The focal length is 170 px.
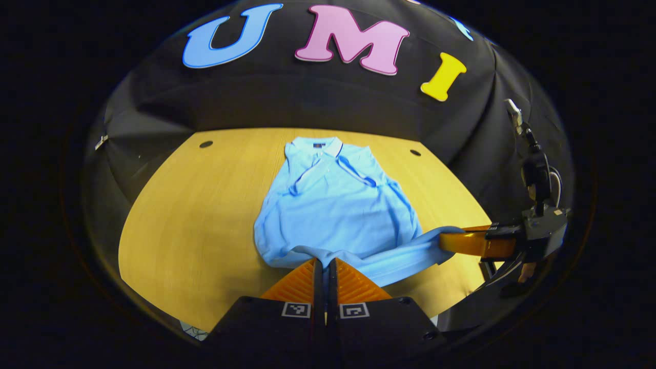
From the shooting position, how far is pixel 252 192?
1.076 feet

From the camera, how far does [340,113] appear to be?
565 mm

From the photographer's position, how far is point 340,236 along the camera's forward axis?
0.911 ft

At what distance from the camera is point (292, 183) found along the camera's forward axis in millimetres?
356

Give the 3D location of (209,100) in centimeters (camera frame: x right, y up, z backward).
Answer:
(-42.2, 35.9, -39.4)

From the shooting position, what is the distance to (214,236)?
0.762 ft

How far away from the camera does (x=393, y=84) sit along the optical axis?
44.7cm

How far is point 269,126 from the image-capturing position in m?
0.58

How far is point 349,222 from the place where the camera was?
0.30m

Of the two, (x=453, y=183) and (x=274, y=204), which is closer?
(x=274, y=204)

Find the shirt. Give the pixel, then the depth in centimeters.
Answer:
(335, 205), 33.2 centimeters

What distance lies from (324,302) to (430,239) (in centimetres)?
16.6

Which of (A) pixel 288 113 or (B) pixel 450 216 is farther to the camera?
(A) pixel 288 113

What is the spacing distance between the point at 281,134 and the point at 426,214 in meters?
0.55

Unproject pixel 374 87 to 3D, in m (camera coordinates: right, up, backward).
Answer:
(0.169, 0.401, -0.462)

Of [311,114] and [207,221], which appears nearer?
[207,221]

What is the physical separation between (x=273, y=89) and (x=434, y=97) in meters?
0.64

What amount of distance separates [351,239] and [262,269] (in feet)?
0.53
